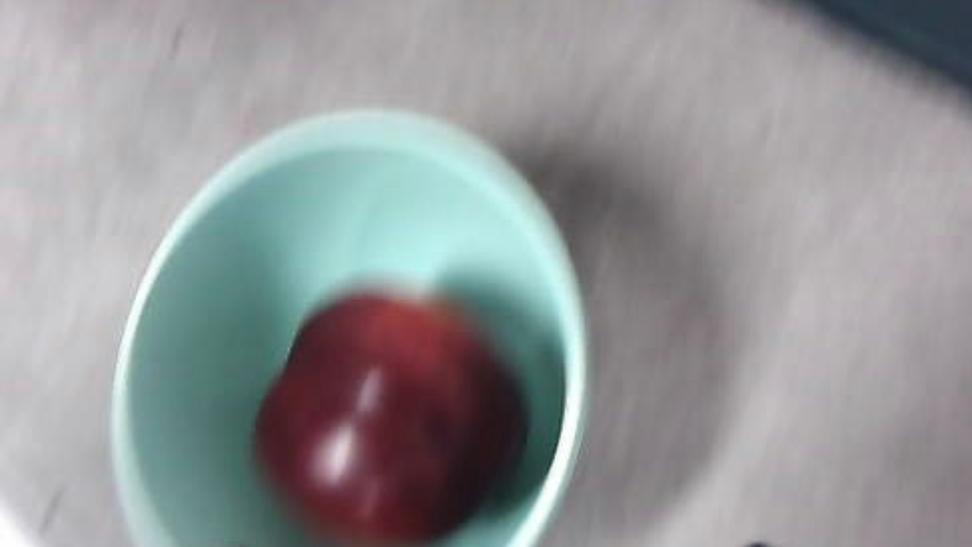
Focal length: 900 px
the plum aperture needed	5.5 cm
range to the bowl	22.5 cm
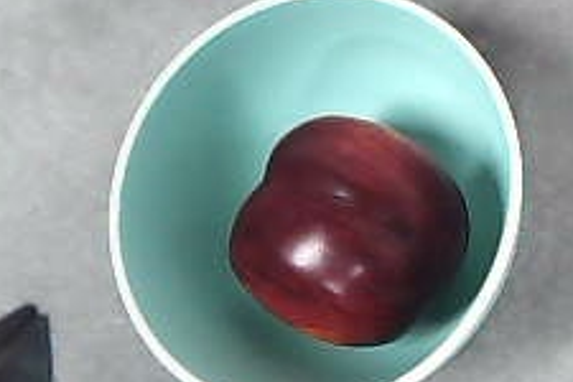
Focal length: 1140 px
range to the bowl	34.4 cm
